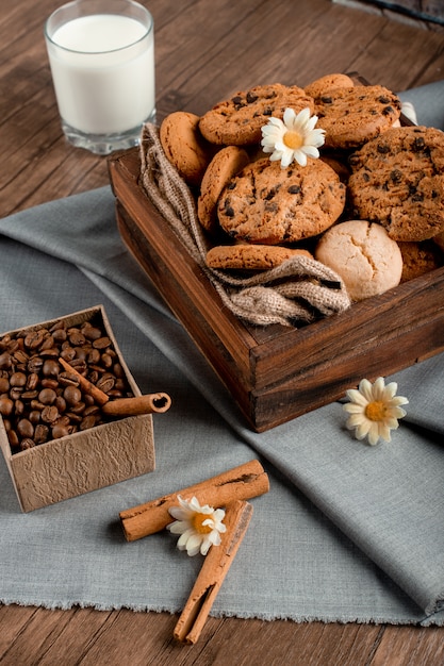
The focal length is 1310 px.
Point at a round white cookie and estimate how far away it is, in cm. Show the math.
Position in the image: (361, 257)
Opposite edges: (325, 232), (398, 283)
Size in pixels = √((398 - 325)² + (283 - 232)²) = 89 px
Physical size ≈ 4.8 cm
Distance = focal length · physical size / size in pixels = 1310 · 4.8 / 89 = 70.7 cm
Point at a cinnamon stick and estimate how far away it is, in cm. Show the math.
Position in the image: (204, 494)
Opposite edges: (121, 526), (265, 472)
Size in pixels = √((265 - 121)² + (526 - 472)²) = 154 px
Physical size ≈ 8.2 cm
Distance = focal length · physical size / size in pixels = 1310 · 8.2 / 154 = 69.8 cm
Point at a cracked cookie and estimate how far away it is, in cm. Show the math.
Position in the image: (280, 202)
Opposite edges: (217, 213), (344, 190)
Size in pixels = √((344 - 217)² + (213 - 190)²) = 129 px
Physical size ≈ 7.0 cm
Distance = focal length · physical size / size in pixels = 1310 · 7.0 / 129 = 71.1 cm
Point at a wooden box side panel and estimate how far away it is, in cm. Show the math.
Position in the image: (186, 313)
Opposite edges: (116, 206), (248, 413)
Size in pixels = √((248 - 116)² + (413 - 206)²) = 246 px
Physical size ≈ 14.5 cm
Distance = focal length · physical size / size in pixels = 1310 · 14.5 / 246 = 77.2 cm
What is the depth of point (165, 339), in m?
0.788
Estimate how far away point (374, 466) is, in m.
0.719
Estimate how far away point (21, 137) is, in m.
0.967
